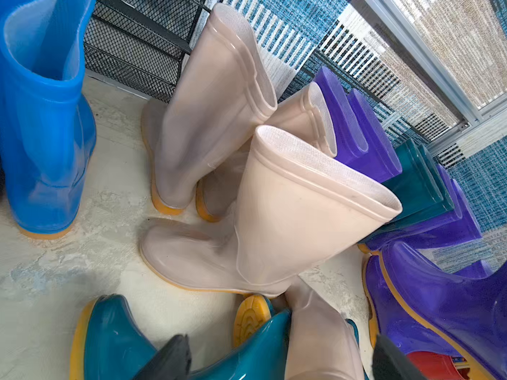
If the wrist turned the camera away from the bright blue rubber boot at [47, 128], would it be turning right or left?
right

If the gripper traveled in a straight line from the camera to each object, which trip would be shorter, the beige boot at [223, 100] or the bright blue rubber boot at [47, 128]?
the bright blue rubber boot

Which of left or right would make the claim 'the beige boot at [223, 100] isn't on the gripper's ___' a lie, judging by the camera view?
left

Towing the beige boot at [223, 100] and the bright blue rubber boot at [47, 128] away from the lens together, is the beige boot at [223, 100] the trailing one?
no

Which is horizontally closer to the left edge of the image, the bright blue rubber boot at [47, 128] or the beige boot at [223, 100]?
the bright blue rubber boot

